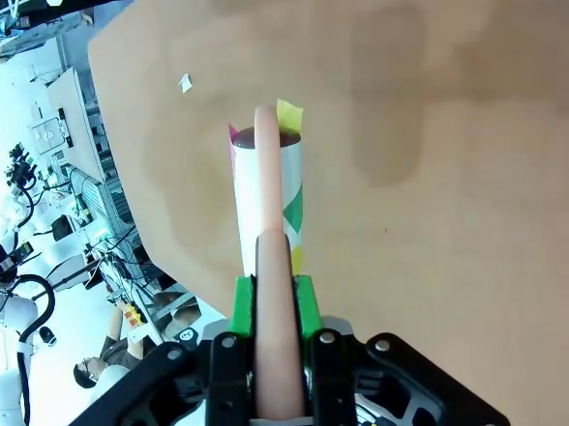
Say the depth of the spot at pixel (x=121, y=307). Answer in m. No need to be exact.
2.28 m
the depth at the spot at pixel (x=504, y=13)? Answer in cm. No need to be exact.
16 cm
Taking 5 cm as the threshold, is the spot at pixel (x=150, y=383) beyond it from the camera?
Yes
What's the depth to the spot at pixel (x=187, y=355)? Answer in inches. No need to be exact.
4 in
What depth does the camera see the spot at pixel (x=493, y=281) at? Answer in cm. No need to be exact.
24 cm
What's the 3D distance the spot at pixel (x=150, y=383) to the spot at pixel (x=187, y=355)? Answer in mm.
17 mm
